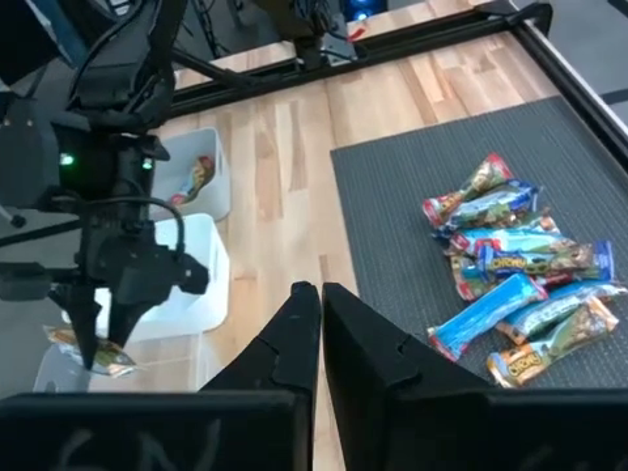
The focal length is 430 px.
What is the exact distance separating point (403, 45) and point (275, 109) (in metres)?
0.27

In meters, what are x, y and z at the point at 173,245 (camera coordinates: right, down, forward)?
(-0.192, 0.013, 0.569)

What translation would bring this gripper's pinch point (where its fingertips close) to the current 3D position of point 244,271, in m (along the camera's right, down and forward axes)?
(-0.102, 0.032, 0.486)

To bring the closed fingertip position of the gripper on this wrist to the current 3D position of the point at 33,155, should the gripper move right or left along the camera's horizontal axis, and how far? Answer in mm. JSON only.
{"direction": "left", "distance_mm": 200}

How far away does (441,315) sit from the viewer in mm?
498

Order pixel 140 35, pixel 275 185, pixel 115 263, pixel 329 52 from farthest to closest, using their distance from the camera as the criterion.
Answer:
pixel 329 52 → pixel 275 185 → pixel 140 35 → pixel 115 263

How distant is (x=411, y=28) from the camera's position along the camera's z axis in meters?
0.85

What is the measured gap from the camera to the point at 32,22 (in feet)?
9.36

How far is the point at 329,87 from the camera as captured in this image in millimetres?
819

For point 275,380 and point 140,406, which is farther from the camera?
point 275,380

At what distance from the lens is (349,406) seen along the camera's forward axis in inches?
3.08

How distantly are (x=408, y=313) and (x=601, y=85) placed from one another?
1882mm

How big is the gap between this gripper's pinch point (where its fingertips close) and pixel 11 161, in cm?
29.5

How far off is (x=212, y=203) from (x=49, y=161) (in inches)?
13.70

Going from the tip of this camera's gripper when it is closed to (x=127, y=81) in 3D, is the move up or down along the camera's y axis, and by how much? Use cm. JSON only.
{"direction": "up", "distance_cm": 14.7}

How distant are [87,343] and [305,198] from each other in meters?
0.38

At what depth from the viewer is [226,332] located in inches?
21.36

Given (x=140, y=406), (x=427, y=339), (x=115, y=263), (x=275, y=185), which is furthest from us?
(x=275, y=185)

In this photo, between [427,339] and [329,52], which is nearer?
[427,339]

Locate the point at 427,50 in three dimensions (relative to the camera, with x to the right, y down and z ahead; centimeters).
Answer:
(21.2, -35.0, 81.8)

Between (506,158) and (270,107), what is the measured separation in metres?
0.43

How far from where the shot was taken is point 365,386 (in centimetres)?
6.8

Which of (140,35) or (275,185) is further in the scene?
(275,185)

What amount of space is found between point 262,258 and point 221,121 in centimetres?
35.9

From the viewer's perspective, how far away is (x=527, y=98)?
682mm

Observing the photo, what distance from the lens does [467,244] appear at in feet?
1.61

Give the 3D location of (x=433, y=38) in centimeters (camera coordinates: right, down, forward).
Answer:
(22.4, -37.1, 81.6)
